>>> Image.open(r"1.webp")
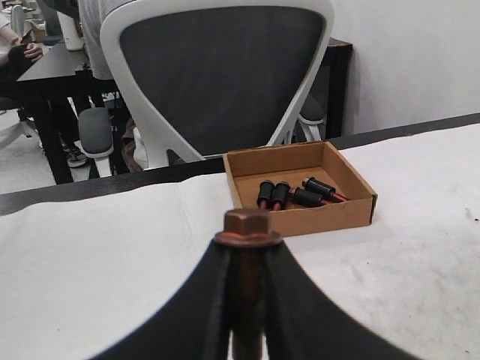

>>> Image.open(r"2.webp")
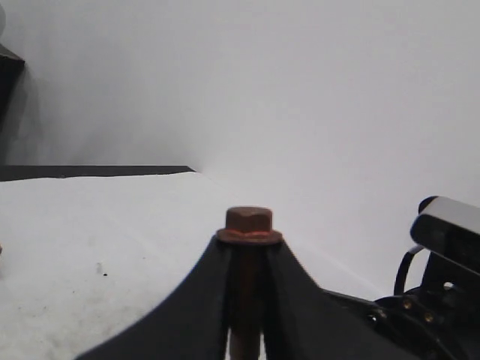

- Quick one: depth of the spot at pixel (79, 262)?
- 43.2 cm.
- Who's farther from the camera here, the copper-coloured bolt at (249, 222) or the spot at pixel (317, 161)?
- The spot at pixel (317, 161).
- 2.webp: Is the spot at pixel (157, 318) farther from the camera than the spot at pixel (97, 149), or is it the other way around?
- The spot at pixel (97, 149).
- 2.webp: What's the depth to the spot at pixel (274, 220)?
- 83.0 cm.
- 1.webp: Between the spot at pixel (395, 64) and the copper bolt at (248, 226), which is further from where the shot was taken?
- The spot at pixel (395, 64).
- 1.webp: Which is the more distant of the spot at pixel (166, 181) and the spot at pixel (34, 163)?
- The spot at pixel (34, 163).
